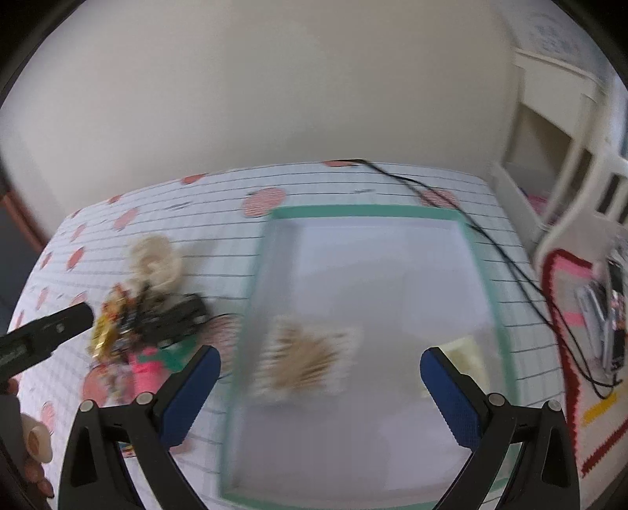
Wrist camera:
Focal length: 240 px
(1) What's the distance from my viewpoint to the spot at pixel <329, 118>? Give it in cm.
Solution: around 39.1cm
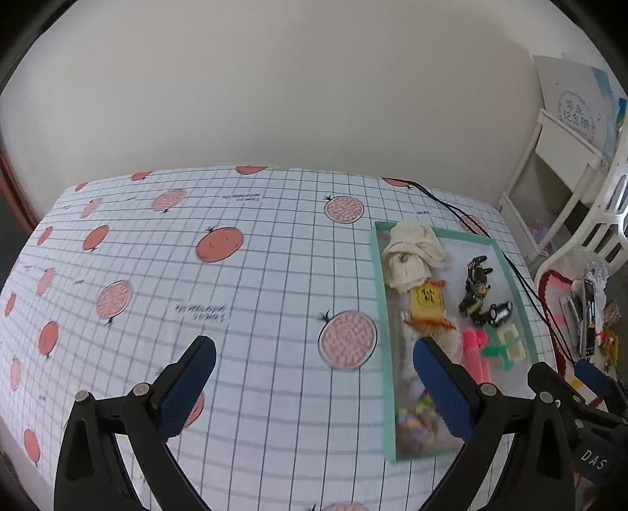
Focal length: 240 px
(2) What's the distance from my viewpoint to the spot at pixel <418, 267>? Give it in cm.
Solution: around 25.4cm
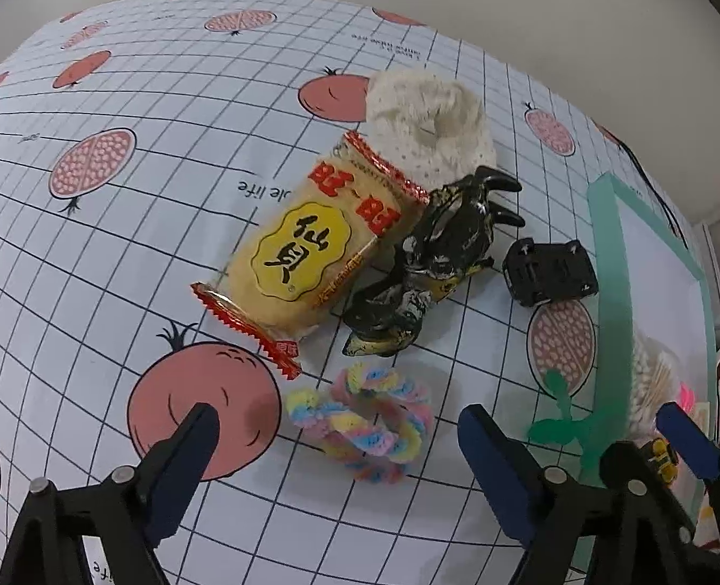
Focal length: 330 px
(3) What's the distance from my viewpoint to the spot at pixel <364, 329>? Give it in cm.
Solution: around 12.4cm
